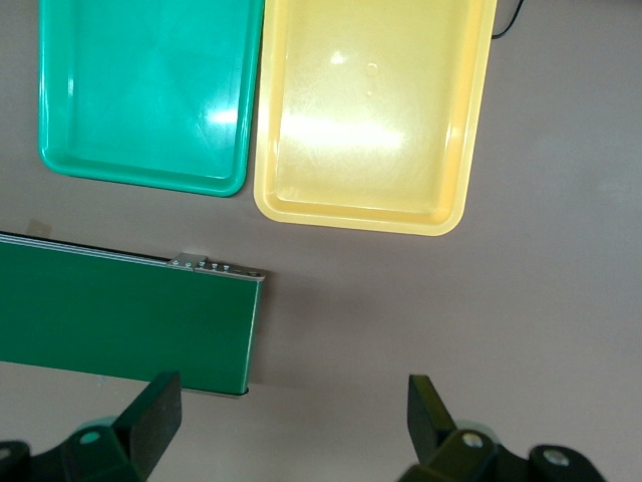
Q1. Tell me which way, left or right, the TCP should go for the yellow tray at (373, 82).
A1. Confirmed: right.

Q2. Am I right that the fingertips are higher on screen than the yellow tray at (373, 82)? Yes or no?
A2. No.

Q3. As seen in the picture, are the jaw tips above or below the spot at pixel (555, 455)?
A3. The jaw tips appear above the spot at pixel (555, 455) in the picture.

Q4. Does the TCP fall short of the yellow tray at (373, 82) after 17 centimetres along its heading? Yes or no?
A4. Yes

